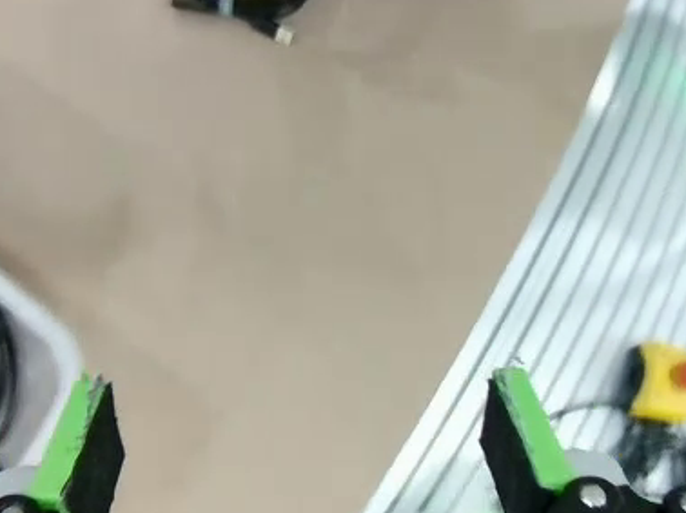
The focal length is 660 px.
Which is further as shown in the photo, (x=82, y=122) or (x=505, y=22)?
(x=505, y=22)

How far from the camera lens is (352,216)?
50.4 centimetres

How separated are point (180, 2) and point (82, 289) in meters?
0.236

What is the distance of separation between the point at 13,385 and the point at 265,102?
0.282 metres

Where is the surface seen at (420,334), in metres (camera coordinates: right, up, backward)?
(0.060, -0.061, -0.507)

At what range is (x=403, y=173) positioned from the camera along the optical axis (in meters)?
0.515

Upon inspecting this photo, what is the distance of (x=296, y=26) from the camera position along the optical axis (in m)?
0.510

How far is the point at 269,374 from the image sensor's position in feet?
1.577

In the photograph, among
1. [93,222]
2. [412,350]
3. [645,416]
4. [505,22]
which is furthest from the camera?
[645,416]

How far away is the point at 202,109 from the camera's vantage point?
489 millimetres

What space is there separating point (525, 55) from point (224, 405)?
386 mm

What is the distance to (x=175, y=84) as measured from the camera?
0.486 metres

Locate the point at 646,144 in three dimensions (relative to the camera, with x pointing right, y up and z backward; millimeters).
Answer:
(372, 132, -737)

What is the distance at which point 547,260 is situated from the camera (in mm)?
695

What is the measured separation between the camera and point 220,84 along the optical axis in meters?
0.493

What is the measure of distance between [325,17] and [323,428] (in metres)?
0.327

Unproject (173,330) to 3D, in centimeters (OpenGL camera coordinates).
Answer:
(-12.3, -5.5, -46.9)

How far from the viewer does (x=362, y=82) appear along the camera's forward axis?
516mm

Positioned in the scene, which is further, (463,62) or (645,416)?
(645,416)

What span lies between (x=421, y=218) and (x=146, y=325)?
0.742ft

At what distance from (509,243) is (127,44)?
13.62 inches

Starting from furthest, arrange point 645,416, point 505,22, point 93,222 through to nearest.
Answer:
point 645,416
point 505,22
point 93,222
